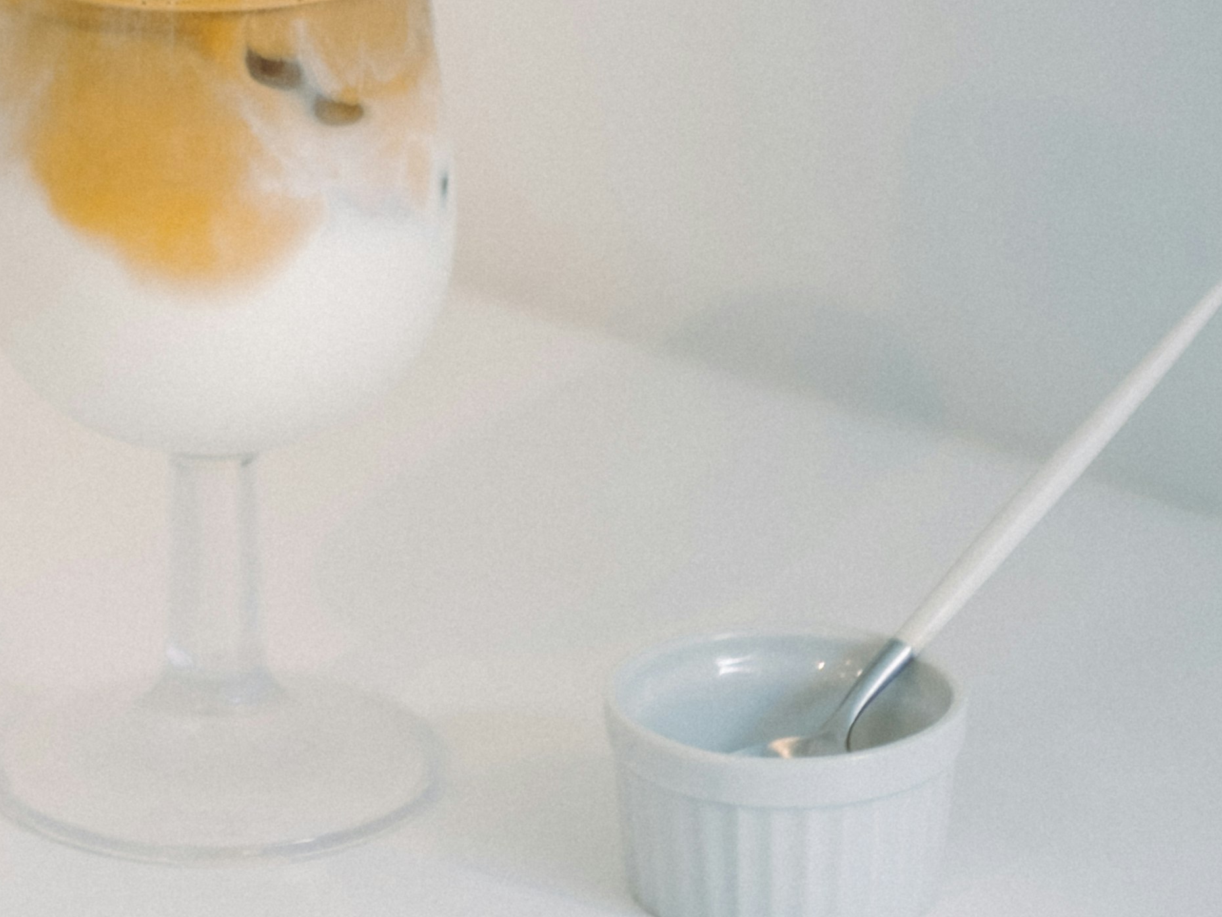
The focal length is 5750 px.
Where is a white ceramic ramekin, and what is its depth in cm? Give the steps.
Location: (778, 813)
Edge pixels: (615, 745), (945, 840)
Apparent size = sqrt((945 - 615)**2 + (840 - 745)**2) = 343 px
Actual size ~ 5.2 cm
Distance = focal length * actual size / apparent size = 5750 * 5.2 / 343 = 87.2 cm
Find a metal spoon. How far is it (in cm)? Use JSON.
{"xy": [998, 540], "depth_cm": 90.2}
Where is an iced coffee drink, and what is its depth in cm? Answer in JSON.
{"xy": [210, 282], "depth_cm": 87.6}
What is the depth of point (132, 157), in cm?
87.1
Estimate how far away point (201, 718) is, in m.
0.934
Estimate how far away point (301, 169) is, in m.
0.872
